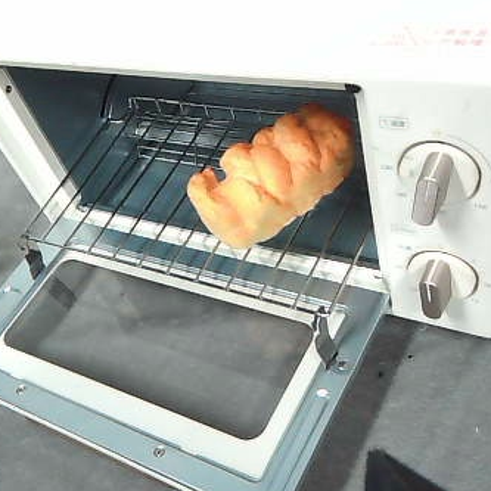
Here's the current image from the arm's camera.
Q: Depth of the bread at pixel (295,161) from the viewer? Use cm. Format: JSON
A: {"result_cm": 38.7}
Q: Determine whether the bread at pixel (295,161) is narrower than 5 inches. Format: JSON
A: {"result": true}
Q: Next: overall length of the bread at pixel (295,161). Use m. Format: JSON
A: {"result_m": 0.103}
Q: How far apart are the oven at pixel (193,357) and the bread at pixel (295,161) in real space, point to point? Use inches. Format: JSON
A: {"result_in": 6.4}
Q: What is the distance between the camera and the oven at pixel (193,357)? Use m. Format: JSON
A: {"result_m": 0.481}
